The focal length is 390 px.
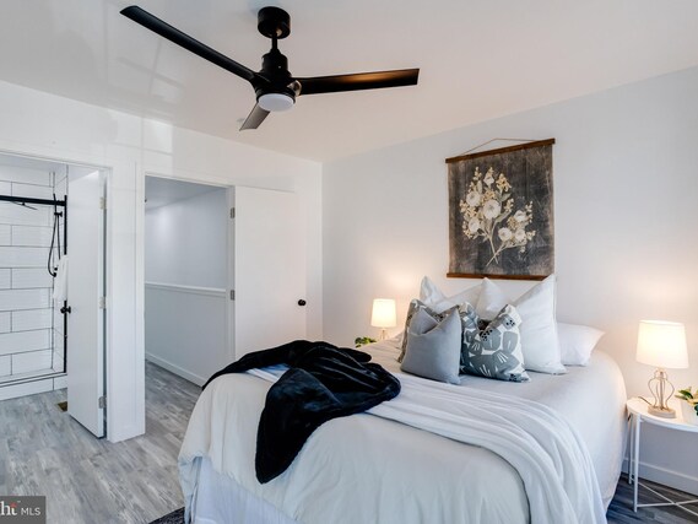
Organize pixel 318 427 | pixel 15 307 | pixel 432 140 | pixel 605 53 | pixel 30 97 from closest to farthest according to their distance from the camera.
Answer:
1. pixel 318 427
2. pixel 605 53
3. pixel 30 97
4. pixel 432 140
5. pixel 15 307

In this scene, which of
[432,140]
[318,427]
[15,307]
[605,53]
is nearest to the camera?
[318,427]

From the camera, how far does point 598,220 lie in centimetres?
256

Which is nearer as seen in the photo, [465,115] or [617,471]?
[617,471]

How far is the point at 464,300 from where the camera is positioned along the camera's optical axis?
2.83 metres

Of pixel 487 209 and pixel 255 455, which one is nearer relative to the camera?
pixel 255 455

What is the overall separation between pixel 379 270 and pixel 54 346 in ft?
12.1

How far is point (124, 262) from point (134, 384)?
0.95m

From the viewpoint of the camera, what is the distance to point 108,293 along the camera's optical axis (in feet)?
9.58

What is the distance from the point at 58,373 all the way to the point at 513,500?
15.4 feet

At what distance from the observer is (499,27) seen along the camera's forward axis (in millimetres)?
1853

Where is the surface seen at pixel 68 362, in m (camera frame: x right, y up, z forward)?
(-2.48, -0.89, 3.44)

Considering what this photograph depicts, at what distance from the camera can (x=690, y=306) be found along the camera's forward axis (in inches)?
88.2

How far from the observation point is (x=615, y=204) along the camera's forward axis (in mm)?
2496

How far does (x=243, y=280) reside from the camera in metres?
3.52

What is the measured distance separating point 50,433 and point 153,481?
1.31m

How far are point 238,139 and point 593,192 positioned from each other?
288cm

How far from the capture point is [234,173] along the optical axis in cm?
358

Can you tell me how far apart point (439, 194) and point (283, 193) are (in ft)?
5.04

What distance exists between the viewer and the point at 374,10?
1727mm

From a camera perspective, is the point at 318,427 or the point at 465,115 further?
the point at 465,115

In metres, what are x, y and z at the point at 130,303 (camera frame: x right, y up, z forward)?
(-1.68, -0.32, 2.98)

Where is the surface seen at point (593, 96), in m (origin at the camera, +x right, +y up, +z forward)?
(1.64, 1.11, 2.58)
